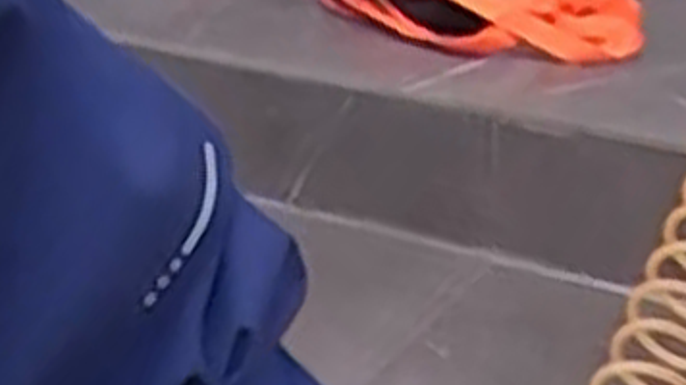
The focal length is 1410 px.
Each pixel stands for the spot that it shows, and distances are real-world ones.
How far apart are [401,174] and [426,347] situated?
18.0 centimetres

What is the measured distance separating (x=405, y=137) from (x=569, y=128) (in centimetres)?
14.8

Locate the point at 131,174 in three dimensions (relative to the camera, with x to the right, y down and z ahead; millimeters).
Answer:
(-50, -4, 338)

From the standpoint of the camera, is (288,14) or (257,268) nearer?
(257,268)

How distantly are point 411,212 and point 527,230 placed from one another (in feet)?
0.355

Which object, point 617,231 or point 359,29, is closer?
point 617,231

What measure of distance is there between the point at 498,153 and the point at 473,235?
0.108m

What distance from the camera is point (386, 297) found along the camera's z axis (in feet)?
4.236

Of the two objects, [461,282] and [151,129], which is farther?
[461,282]

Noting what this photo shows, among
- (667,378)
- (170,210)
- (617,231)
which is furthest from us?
(617,231)

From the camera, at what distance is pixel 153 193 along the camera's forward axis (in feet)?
1.133

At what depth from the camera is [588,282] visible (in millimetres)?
1232

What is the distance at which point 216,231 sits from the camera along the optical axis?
0.378m

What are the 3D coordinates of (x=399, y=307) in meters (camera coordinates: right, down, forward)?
(0.052, 0.104, 1.275)

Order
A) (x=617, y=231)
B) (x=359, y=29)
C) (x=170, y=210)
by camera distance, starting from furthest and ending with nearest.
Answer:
1. (x=359, y=29)
2. (x=617, y=231)
3. (x=170, y=210)

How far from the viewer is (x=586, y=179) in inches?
48.20

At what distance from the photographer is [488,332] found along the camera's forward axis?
1208 millimetres

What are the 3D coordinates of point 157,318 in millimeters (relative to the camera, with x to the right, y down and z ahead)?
(-47, 32, 357)

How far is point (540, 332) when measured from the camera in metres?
1.195

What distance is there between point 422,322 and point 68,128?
3.143 feet

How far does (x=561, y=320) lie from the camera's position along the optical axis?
1193 mm

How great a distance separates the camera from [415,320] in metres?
1.254

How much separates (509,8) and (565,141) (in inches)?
7.53
